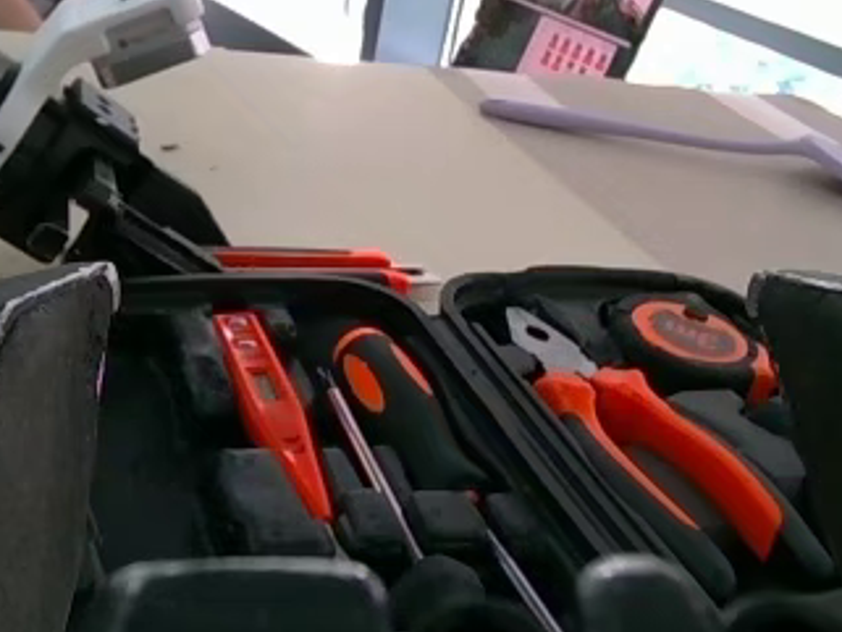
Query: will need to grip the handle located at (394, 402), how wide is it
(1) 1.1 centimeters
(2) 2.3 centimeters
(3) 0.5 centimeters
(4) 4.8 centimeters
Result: (2) 2.3 centimeters
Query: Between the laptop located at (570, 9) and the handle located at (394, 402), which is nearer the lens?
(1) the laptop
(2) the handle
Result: (2) the handle
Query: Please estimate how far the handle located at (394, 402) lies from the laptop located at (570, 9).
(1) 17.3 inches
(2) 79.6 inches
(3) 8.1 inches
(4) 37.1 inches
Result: (4) 37.1 inches
